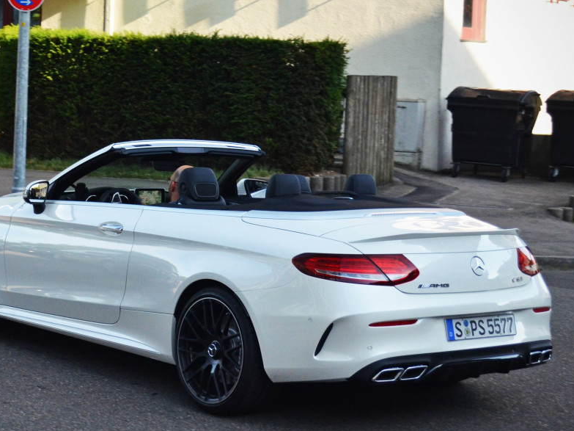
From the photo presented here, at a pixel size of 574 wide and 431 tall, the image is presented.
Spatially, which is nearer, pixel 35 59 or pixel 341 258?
pixel 341 258

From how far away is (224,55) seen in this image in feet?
57.0

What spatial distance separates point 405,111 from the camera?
19.9m

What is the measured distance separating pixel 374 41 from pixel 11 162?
763cm

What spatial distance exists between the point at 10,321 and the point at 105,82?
11.6 m

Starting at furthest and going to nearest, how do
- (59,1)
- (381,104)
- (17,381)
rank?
(59,1)
(381,104)
(17,381)

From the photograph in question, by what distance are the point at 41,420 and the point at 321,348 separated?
1.48 meters

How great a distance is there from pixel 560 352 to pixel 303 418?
2.53 metres

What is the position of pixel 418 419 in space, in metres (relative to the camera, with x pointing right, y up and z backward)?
(0.69, -1.07, -5.31)

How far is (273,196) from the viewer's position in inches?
240

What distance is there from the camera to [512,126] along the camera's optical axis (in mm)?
18458

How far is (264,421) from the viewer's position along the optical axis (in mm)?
5184

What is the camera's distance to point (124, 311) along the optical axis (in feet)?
18.9

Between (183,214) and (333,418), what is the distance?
4.54ft

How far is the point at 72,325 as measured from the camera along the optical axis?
6.12 metres

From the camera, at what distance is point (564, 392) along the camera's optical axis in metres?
5.98

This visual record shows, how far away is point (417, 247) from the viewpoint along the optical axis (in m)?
4.99

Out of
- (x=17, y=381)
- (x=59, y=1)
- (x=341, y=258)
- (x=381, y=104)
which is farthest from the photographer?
(x=59, y=1)

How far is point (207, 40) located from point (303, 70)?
6.31 feet

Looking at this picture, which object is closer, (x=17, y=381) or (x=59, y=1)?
(x=17, y=381)

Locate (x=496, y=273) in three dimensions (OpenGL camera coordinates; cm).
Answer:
(107, -30, -520)

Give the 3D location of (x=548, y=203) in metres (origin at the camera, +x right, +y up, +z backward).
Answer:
(4.15, 0.20, -16.21)

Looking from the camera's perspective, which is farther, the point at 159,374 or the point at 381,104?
the point at 381,104
